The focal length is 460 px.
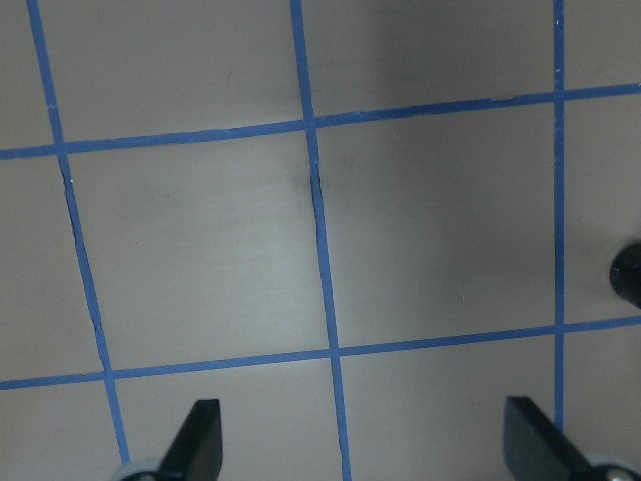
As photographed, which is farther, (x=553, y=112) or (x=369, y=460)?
(x=369, y=460)

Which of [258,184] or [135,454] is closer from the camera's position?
[258,184]

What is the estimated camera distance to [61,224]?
46.1 cm

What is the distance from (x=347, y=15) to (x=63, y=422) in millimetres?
515

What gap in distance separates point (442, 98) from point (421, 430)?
0.354 meters

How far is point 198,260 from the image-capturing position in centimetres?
47.1

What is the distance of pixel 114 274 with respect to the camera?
1.549 ft

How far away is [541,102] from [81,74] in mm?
437

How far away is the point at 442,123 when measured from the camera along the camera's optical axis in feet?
1.471

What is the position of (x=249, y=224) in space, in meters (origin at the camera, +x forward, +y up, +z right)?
(0.465, 0.015, -0.075)

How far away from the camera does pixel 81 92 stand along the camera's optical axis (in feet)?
1.432

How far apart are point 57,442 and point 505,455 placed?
0.530m

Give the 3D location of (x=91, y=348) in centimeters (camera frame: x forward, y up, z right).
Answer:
(48.8, -11.4, -24.6)

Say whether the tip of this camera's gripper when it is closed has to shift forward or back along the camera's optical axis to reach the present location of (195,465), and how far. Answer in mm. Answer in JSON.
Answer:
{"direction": "back", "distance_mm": 43}

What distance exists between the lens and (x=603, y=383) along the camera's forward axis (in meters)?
0.507

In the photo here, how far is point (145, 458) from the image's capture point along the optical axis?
0.515m

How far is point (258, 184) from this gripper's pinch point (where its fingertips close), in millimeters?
326

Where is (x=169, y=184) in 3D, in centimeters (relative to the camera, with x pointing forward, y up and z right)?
(45.5, 5.4, -15.2)

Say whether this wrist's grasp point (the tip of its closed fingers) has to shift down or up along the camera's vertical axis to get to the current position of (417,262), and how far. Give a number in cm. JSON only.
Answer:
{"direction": "up", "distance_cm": 3.6}

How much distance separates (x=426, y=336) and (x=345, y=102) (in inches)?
10.00

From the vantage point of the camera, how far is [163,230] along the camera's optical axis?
1.523ft

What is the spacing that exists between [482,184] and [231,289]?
27.4cm

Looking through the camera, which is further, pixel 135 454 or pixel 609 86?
pixel 135 454

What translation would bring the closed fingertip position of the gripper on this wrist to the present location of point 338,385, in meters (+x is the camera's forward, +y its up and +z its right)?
(0.341, -0.099, 0.002)

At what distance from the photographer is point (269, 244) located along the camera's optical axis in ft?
1.538
